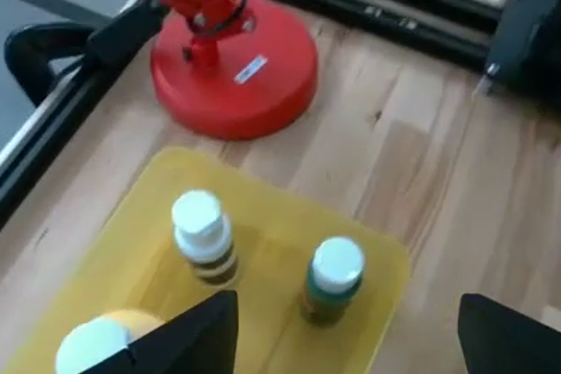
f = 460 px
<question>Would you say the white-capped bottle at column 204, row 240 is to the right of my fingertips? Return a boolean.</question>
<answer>False</answer>
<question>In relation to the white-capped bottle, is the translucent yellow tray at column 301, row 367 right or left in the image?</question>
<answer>right</answer>
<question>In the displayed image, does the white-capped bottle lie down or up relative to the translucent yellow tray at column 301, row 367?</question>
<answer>up</answer>
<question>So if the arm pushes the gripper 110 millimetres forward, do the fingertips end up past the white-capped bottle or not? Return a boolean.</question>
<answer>False</answer>
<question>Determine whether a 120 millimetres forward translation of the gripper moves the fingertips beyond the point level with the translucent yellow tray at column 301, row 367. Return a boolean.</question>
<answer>False</answer>
